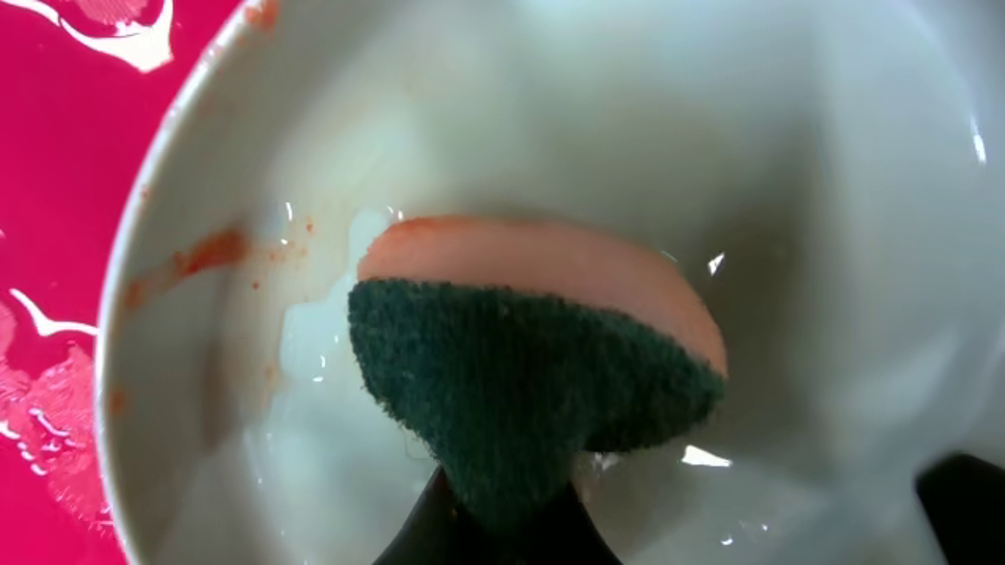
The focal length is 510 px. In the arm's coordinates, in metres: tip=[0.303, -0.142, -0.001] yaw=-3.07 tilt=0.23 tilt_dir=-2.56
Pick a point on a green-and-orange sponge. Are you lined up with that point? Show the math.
Green-and-orange sponge: at (534, 369)
Spot straight below the gripper: (492, 440)
Gap right in the picture: about 0.001 m
Gap up in the picture: about 0.029 m
Picture right, in the arm's axes = (cos(yaw), sin(yaw)) = (cos(-3.07), sin(-3.07)) = (-0.997, -0.072)
Picture up, in the arm's axes = (-sin(yaw), cos(yaw)) = (0.072, -0.997)
Move = gap right * picture right + gap up * picture up = 0.001 * (-0.997, -0.072) + 0.029 * (0.072, -0.997) = (0.001, -0.029) m
Target = tip + move = (0.303, -0.142) + (0.001, -0.029) = (0.304, -0.171) m
Distance to move = sqrt(0.001^2 + (-0.029)^2) = 0.029 m
Lined up (within 0.02 m)? 0.029 >= 0.02, so no
